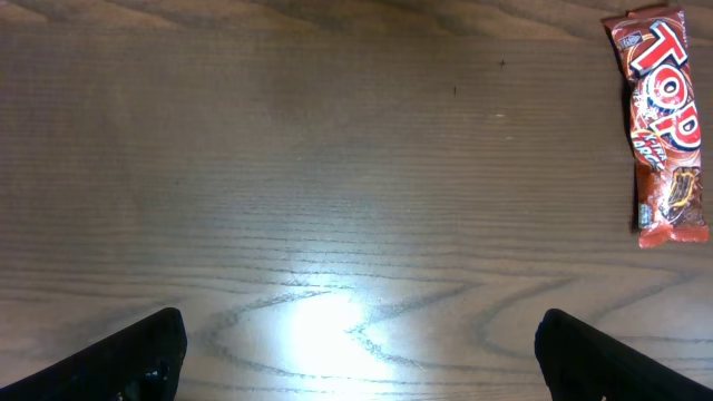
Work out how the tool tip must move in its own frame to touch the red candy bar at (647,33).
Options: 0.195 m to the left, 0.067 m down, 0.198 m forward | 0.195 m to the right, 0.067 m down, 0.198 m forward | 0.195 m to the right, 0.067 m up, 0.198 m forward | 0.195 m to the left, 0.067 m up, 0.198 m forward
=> 0.195 m to the right, 0.067 m up, 0.198 m forward
